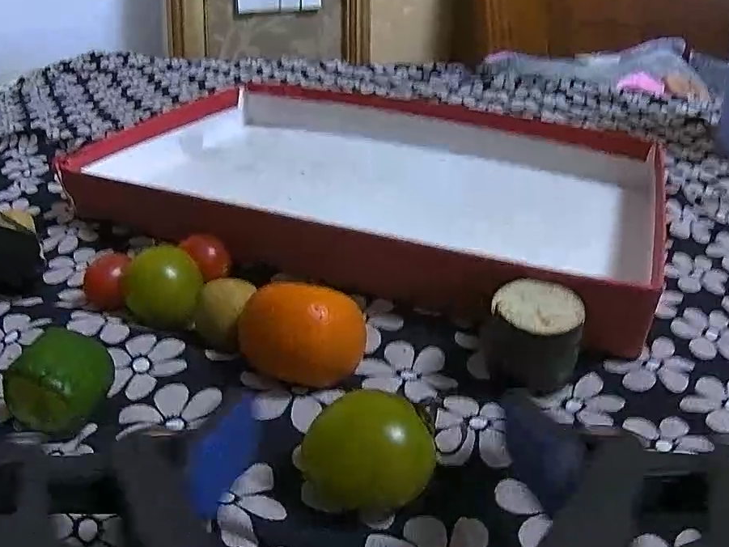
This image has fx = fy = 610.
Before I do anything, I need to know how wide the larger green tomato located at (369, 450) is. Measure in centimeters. 3.5 cm or so.
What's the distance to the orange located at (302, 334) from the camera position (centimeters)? Its depth is about 18.8 cm.
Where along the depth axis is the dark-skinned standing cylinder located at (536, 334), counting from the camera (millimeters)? Roughly 189 mm from the viewpoint.
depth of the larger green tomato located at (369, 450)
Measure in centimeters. Depth: 14.2 cm.
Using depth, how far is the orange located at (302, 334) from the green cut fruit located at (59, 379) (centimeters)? They're about 7.8 cm apart.
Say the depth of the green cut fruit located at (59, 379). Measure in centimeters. 16.4 cm.
